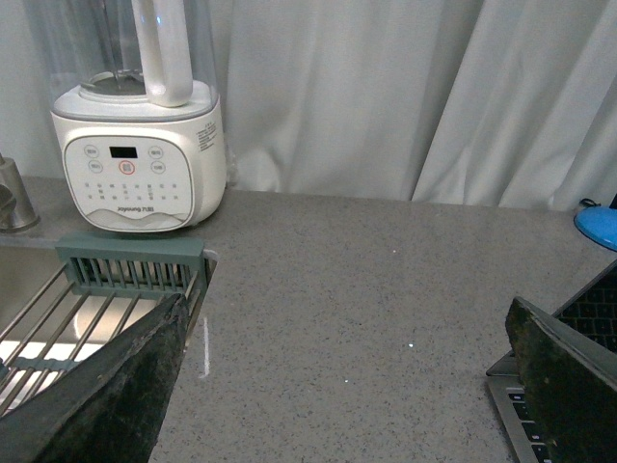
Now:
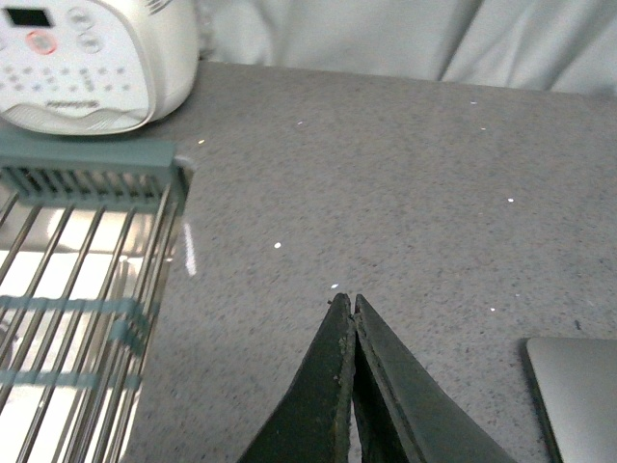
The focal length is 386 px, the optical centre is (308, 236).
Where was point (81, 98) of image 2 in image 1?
[142, 205]
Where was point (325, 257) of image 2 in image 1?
[320, 318]
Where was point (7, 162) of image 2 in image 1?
[75, 253]
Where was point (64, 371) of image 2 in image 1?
hidden
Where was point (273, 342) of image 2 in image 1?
[277, 378]
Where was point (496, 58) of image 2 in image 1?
[451, 183]
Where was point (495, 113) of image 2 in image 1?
[455, 221]
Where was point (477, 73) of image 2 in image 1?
[439, 195]
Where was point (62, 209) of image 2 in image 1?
[105, 297]
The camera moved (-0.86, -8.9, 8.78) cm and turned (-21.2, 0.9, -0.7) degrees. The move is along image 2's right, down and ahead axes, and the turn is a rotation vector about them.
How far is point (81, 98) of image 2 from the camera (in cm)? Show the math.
Match in image 1: (142, 205)
Lens distortion: small
Without the rotation = (142, 205) rotated by (21.2, -0.9, 0.7) degrees = (118, 46)
Disparity in y = 46 - 98 = -52 px
Pixels from centre = 46 - 236 = -190 px
Depth = (focal length * move down - pixels from centre * move ahead) / disparity = (386 * (-8.9) - (-190) * 8.78) / (-52) = (-3435.4 - (-1668.2)) / (-52) = -1767.2 / (-52) = 34.0 cm
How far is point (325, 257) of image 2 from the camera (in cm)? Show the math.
Match in image 1: (320, 318)
Lens distortion: small
Without the rotation = (320, 318) rotated by (21.2, -0.9, 0.7) degrees = (314, 174)
Disparity in y = 174 - 257 = -83 px
Pixels from centre = 174 - 236 = -62 px
Depth = (focal length * move down - pixels from centre * move ahead) / disparity = (386 * (-8.9) - (-62) * 8.78) / (-83) = (-3435.4 - (-544.36)) / (-83) = -2891.04 / (-83) = 34.8 cm
